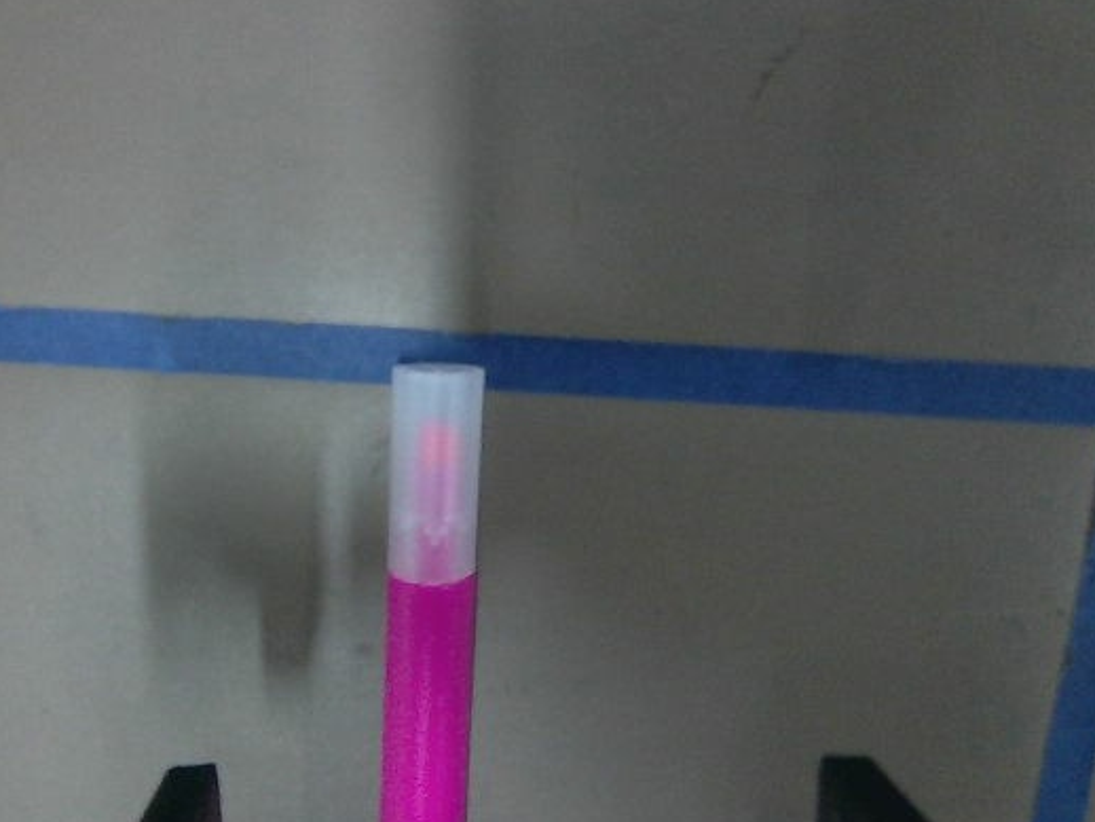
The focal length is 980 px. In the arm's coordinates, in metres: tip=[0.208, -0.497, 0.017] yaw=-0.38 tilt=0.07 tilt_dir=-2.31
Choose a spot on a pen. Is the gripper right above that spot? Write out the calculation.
Pen: at (432, 766)
Spot straight below the gripper: (505, 708)
Error right in the image ≈ -0.013 m
Error up in the image ≈ 0.001 m
Image right, in the arm's axes = (cos(yaw), sin(yaw)) = (cos(-0.38), sin(-0.38)) = (0.929, -0.371)
Image up, in the arm's axes = (-sin(yaw), cos(yaw)) = (0.371, 0.929)
Move = error right × image right + error up × image up = -0.013 × (0.929, -0.371) + 0.001 × (0.371, 0.929) = (-0.012, 0.006) m
Goal = tip + move = (0.208, -0.497) + (-0.012, 0.006) = (0.196, -0.491) m
Distance to move = √((-0.012)² + 0.006²) = 0.013 m
Lined up (within 0.02 m)? 0.013 < 0.02, so yes
